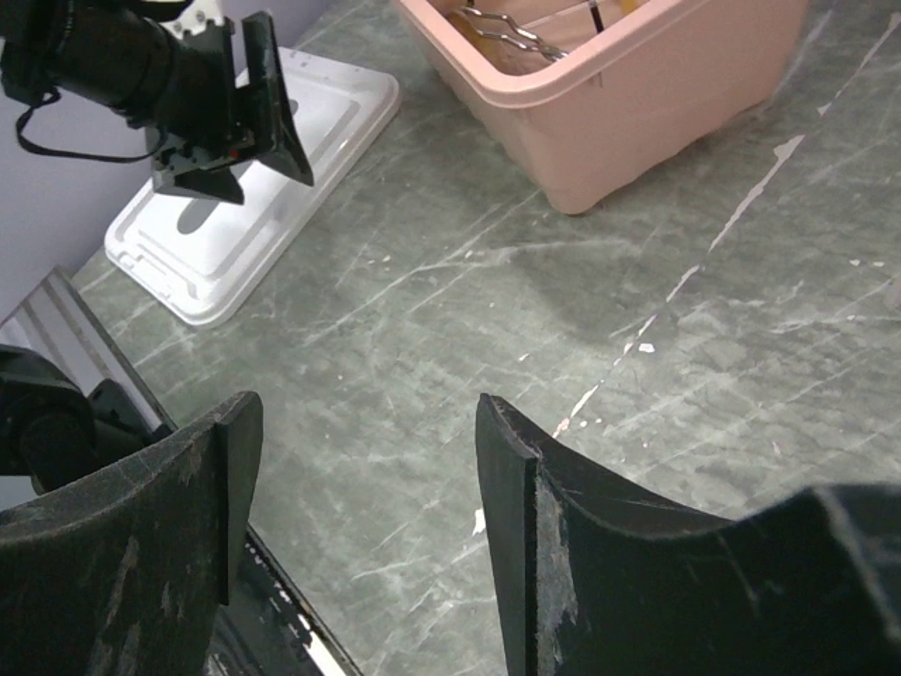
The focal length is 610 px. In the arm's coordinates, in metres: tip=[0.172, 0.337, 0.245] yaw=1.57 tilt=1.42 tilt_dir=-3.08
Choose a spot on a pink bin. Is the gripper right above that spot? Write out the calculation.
Pink bin: at (597, 113)
Where the gripper would land: (546, 569)
Offset right in the picture ≈ 0.076 m
Offset up in the picture ≈ 0.215 m
Picture right, in the arm's axes = (cos(yaw), sin(yaw)) = (cos(1.57), sin(1.57)) = (0.001, 1.000)
Picture up, in the arm's axes = (-sin(yaw), cos(yaw)) = (-1.000, 0.001)
Move = offset right × picture right + offset up × picture up = 0.076 × (0.001, 1.000) + 0.215 × (-1.000, 0.001) = (-0.215, 0.076) m
Target = tip + move = (0.172, 0.337) + (-0.215, 0.076) = (-0.043, 0.413) m
Distance to move = √((-0.215)² + 0.076²) = 0.228 m
Lined up (within 0.02 m)? 0.228 ≥ 0.02, so no
